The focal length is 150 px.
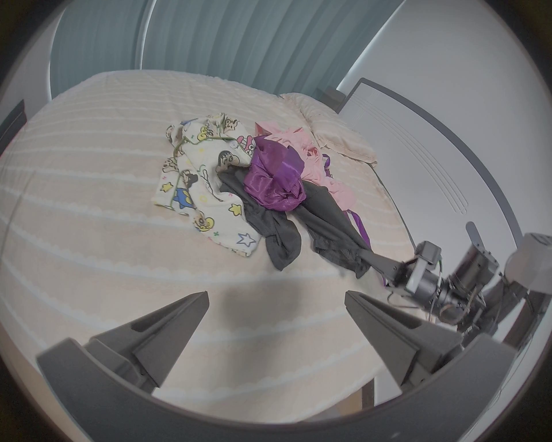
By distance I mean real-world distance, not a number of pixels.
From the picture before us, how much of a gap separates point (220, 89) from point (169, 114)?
435mm

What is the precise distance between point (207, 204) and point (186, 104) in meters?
0.462

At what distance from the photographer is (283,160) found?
0.759 ft

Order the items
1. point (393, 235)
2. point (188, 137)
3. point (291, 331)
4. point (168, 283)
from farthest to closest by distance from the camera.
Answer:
point (393, 235)
point (188, 137)
point (291, 331)
point (168, 283)

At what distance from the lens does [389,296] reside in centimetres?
30.6

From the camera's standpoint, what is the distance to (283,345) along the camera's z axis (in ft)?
0.563

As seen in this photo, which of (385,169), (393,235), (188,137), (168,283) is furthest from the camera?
(385,169)

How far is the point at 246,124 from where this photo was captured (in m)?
0.438

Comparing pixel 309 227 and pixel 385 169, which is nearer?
pixel 309 227

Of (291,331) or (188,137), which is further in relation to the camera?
(188,137)

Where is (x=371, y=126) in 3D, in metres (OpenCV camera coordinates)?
(0.579, -0.573, 0.711)

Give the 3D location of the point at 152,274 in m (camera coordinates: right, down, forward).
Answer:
(-0.160, 0.070, 0.154)

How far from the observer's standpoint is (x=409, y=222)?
512 mm

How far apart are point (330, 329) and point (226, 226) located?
237mm

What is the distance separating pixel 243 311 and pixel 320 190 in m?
0.233

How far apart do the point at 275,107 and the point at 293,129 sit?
394 millimetres

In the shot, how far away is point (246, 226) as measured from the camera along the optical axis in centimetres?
21.9

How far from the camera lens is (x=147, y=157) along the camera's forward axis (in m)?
0.230

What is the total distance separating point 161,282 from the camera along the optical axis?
0.155m

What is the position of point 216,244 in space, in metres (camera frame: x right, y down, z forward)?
(-0.088, 0.035, 0.213)

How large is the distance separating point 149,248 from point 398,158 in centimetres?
94.2

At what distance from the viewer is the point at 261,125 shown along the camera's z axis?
378 millimetres

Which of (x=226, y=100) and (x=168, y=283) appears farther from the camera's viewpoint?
(x=226, y=100)
